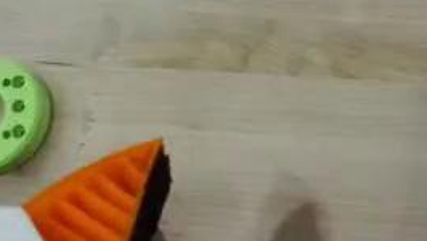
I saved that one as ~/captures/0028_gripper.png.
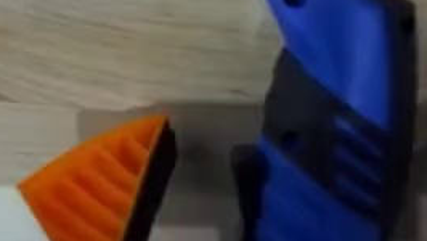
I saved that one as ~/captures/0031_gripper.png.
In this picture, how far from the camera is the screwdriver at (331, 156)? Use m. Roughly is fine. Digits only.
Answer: 0.17
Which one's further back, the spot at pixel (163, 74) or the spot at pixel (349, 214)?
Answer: spot at pixel (163, 74)
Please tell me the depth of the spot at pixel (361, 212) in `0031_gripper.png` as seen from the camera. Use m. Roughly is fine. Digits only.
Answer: 0.17
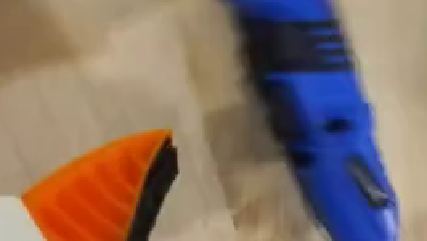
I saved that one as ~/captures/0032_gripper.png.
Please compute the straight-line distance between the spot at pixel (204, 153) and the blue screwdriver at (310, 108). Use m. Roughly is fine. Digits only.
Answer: 0.06
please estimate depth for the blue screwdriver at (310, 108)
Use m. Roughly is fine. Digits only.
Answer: 0.27
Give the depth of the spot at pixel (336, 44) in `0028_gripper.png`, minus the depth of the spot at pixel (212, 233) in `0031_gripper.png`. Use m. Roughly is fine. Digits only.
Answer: 0.22
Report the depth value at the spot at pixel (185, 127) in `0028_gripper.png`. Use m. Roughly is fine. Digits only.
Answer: 0.45
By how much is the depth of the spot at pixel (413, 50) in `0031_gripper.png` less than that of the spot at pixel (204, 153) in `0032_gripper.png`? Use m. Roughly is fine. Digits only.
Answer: 0.12
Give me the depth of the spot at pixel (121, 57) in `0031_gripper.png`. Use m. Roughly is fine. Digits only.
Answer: 0.21
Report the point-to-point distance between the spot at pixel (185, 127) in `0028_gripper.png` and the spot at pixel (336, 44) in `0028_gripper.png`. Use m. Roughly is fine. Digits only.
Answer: 0.13
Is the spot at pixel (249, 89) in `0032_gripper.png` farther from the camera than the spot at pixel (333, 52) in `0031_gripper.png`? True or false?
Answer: True
